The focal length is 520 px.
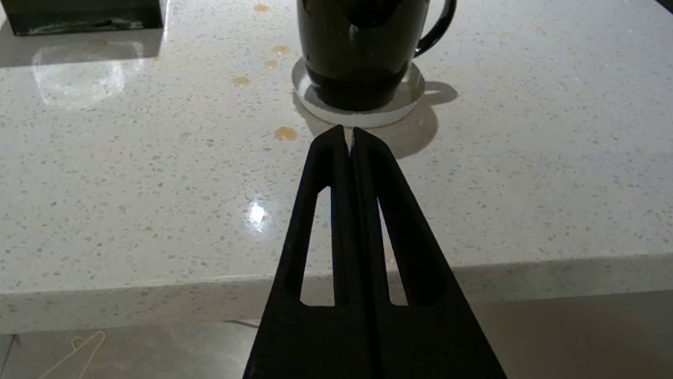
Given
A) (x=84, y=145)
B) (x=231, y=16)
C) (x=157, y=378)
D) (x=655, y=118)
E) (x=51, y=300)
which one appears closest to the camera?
(x=51, y=300)

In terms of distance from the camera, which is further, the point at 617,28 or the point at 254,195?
the point at 617,28

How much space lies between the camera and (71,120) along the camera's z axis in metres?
0.364

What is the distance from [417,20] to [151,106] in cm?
20.4

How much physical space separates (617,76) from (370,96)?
231 mm

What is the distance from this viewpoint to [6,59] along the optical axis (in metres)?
0.419

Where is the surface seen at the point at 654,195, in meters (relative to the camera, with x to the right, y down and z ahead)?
(0.204, 0.003, 0.347)

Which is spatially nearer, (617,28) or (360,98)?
(360,98)

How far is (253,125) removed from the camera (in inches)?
14.65

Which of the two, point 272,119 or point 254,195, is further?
point 272,119

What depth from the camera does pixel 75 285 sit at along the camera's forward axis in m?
0.266

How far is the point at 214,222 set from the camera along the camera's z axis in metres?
0.305

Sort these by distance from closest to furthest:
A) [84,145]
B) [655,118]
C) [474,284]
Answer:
[474,284] < [84,145] < [655,118]

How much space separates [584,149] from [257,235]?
0.789 feet

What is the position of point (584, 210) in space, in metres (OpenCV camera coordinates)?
(0.153, 0.013, 0.333)

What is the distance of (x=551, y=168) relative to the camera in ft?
1.179

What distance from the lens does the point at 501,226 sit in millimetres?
318

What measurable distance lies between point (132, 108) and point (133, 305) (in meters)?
0.168

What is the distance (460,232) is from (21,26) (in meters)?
0.413

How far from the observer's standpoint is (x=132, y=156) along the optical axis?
342 millimetres

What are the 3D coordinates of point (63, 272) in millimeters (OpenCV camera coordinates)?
(-149, 45, 271)

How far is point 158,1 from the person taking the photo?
0.450 metres

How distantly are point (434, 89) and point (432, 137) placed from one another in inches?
2.57
